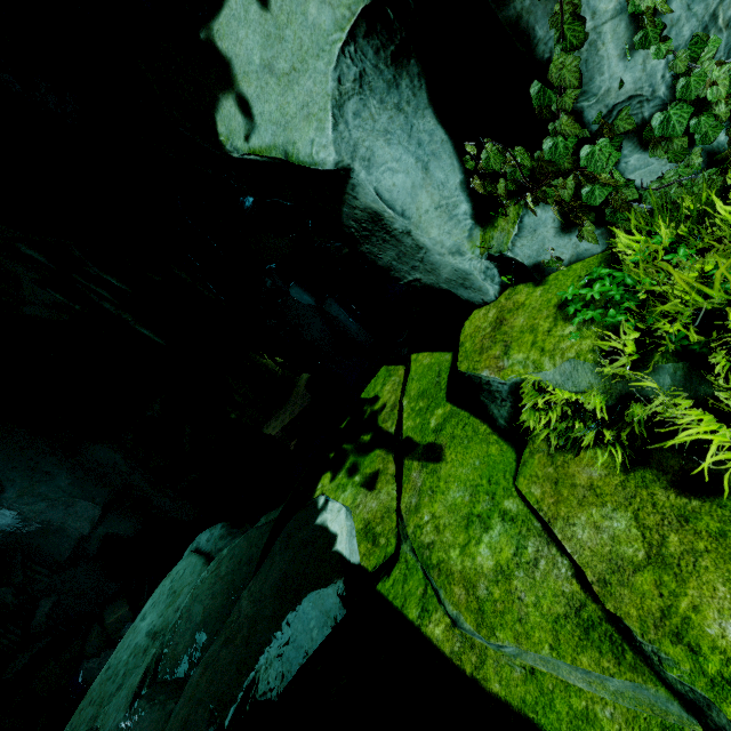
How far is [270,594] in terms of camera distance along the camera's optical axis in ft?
16.8

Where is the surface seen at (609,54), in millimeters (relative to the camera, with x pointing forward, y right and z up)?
(2021, 1349, 1721)

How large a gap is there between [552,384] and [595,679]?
1.76 metres

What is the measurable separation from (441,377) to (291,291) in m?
18.3

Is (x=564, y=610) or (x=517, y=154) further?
(x=517, y=154)

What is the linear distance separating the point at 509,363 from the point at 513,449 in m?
0.95

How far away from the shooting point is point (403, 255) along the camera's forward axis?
3570 millimetres

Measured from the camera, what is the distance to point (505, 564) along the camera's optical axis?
2830 mm

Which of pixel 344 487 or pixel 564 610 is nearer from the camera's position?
pixel 564 610

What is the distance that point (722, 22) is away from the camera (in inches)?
78.8

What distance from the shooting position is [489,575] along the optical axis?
9.45 ft

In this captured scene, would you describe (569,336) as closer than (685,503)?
No

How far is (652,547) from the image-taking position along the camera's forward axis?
2.04 m

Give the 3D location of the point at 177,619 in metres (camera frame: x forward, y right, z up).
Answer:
(7.39, -3.80, -5.14)

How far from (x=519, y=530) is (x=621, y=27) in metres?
3.26

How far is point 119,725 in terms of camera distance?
6289 mm

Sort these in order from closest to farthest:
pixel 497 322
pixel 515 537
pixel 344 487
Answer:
pixel 515 537, pixel 497 322, pixel 344 487

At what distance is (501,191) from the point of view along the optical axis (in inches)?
113

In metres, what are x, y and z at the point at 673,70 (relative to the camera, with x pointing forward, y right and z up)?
(2.04, 1.72, 1.65)

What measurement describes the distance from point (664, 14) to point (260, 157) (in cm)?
266

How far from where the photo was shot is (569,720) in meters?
2.14

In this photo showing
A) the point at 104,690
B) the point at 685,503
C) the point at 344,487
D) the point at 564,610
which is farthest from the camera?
the point at 104,690

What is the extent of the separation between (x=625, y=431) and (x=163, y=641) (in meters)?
9.04
